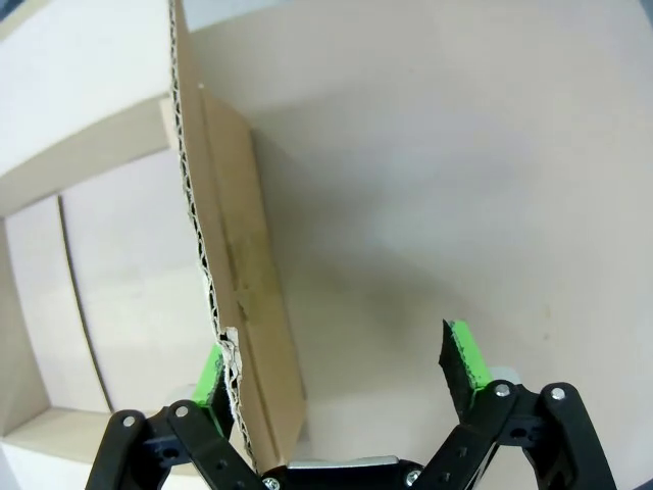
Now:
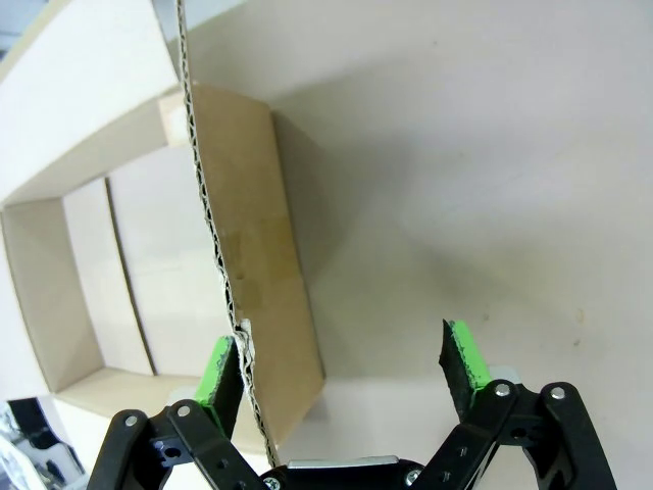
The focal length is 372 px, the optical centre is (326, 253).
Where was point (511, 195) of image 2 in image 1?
[483, 209]
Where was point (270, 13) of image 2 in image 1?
[251, 33]
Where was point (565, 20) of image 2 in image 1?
[527, 55]
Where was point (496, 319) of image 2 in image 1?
[473, 324]
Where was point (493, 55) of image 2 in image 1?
[464, 84]
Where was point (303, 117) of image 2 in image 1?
[283, 136]
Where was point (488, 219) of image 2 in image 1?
[462, 232]
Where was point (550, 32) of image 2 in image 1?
[514, 64]
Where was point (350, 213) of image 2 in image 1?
[330, 231]
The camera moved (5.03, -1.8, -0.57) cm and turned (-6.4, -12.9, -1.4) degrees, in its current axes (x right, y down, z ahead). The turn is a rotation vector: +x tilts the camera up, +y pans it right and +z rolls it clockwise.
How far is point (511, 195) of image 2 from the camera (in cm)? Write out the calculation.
In image 1: (483, 209)
Lens distortion: too large to triangulate
Estimated depth ≈ 23.9 cm
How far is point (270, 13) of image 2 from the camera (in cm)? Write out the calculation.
In image 1: (251, 33)
Lens distortion: too large to triangulate
Estimated depth ≈ 27.4 cm
